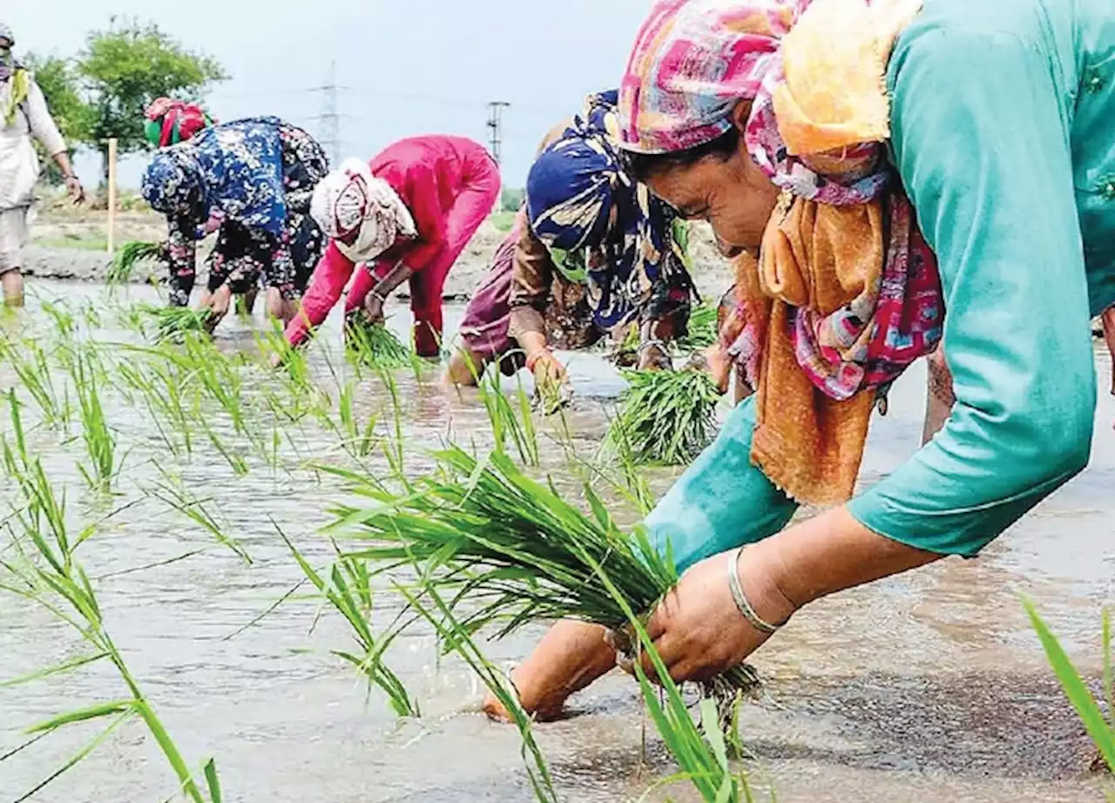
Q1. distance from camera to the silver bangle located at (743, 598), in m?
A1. 2.02 m.

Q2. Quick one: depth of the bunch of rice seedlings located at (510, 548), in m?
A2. 2.08 m.

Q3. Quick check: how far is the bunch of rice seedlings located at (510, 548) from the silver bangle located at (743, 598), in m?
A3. 0.19 m.

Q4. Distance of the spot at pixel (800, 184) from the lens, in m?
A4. 2.01 m.

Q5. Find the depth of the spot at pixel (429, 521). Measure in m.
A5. 2.05 m.

